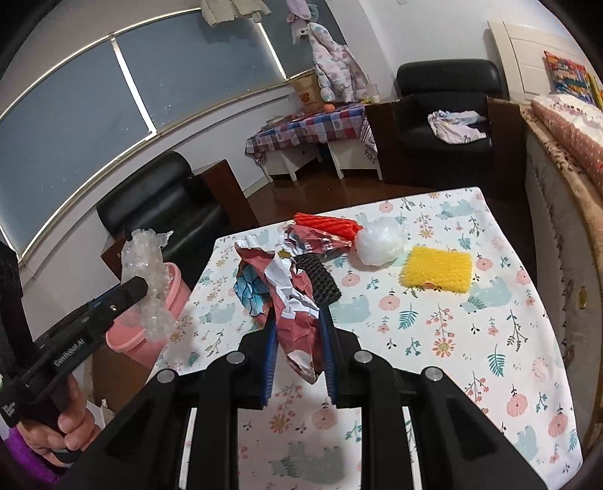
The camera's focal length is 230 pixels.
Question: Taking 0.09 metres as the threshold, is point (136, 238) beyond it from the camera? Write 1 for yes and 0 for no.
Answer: 1

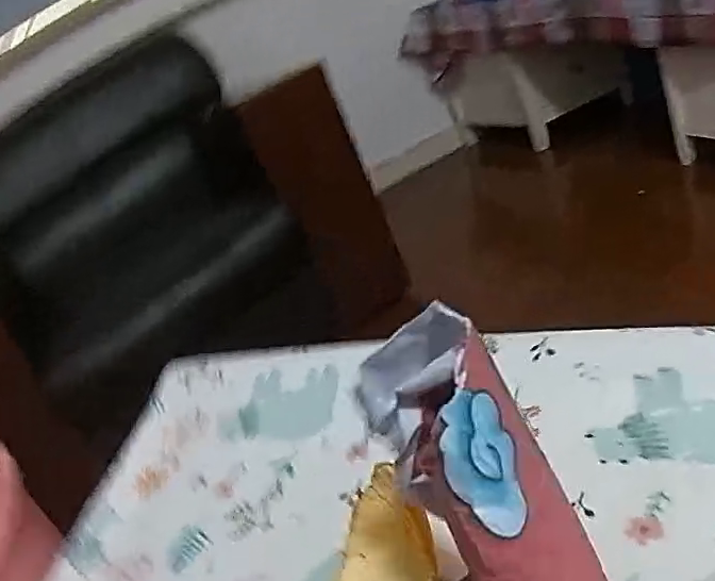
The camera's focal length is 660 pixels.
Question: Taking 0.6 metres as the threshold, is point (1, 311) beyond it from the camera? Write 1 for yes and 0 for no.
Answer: 1

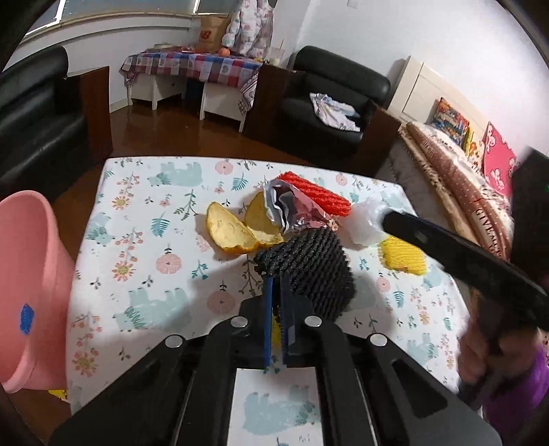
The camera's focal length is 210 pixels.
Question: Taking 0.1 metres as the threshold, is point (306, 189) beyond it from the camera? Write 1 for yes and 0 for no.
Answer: 1

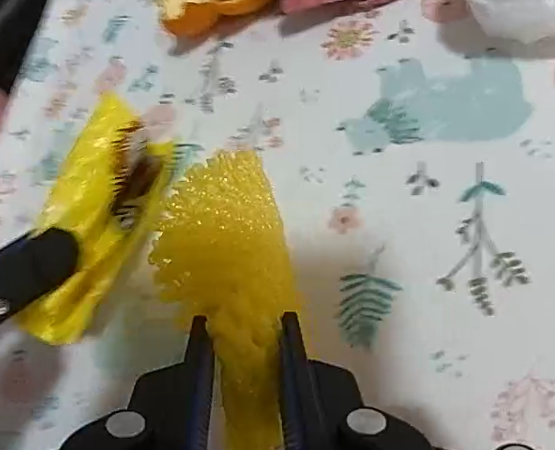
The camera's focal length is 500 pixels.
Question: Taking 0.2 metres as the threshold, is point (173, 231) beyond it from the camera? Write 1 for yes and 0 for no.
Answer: 0

